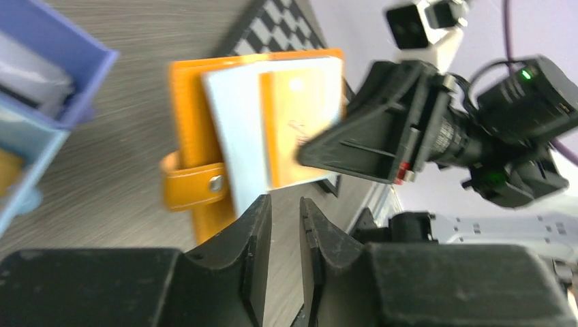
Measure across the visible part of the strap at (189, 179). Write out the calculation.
Physical size ≈ 3.5 cm
Opposite edges: (163, 183), (225, 176)
Size in the image = √((225 - 163)² + (183 - 176)²) = 62 px
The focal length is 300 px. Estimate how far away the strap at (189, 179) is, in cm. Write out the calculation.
Depth = focal length · physical size / size in the image = 300 · 3.5 / 62 = 16.9 cm
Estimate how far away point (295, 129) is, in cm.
21.8
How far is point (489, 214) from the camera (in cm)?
73.6
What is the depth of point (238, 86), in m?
0.177
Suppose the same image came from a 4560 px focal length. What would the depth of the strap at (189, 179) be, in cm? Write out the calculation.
Depth = focal length · physical size / size in the image = 4560 · 3.5 / 62 = 257.4 cm
